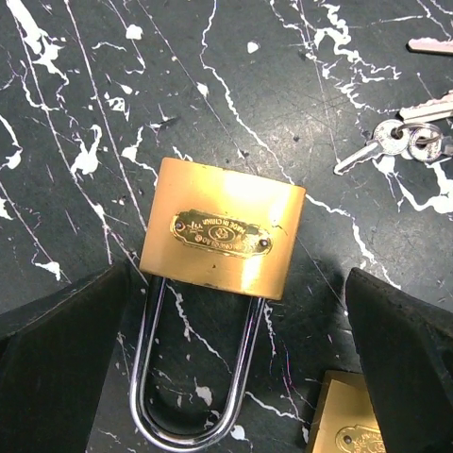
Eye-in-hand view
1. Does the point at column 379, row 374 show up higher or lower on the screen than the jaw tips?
Lower.
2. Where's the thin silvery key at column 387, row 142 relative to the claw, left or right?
right
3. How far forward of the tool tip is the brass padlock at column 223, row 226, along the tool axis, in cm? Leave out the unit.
0.8
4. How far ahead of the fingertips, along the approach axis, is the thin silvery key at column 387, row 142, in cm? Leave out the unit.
4.5
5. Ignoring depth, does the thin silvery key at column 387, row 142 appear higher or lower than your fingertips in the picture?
Higher.
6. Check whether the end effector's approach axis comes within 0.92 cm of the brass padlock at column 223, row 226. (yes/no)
No.
